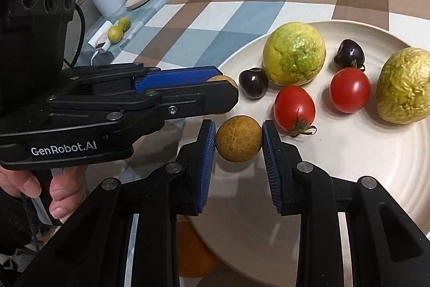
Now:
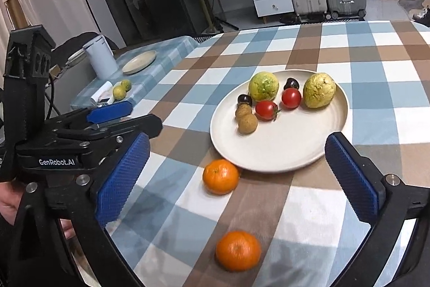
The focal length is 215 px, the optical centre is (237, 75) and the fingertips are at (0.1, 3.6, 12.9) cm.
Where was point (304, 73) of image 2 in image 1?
[371, 32]
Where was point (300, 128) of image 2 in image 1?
[367, 167]
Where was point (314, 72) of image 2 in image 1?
[393, 35]
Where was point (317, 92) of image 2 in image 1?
[412, 101]
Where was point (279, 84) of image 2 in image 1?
[326, 51]
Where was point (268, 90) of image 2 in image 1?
[304, 67]
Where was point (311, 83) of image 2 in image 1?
[403, 76]
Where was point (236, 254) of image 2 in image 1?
out of view
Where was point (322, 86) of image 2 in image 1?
[425, 90]
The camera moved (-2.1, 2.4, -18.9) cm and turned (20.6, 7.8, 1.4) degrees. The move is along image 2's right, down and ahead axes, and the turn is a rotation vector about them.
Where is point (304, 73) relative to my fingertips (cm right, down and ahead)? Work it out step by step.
Match in image 1: (371, 32)
Lens distortion: too large to triangulate
Depth ≈ 35.9 cm
Right of the camera ≈ 11.6 cm
Down from the camera ≈ -0.3 cm
Offset = (right, down, depth) - fingertips = (11.6, -0.3, 35.9) - (0.1, 3.6, 12.9) = (11.5, -3.9, 23.0) cm
Would the fingertips close on that exact spot? no
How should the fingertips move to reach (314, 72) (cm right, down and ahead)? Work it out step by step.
Match in image 1: (393, 35)
Lens distortion: too large to triangulate
Depth ≈ 34.8 cm
Right of the camera ≈ 13.0 cm
Down from the camera ≈ -0.4 cm
Offset = (right, down, depth) - fingertips = (13.0, -0.4, 34.8) - (0.1, 3.6, 12.9) = (12.9, -4.0, 21.9) cm
Would the fingertips close on that exact spot? no
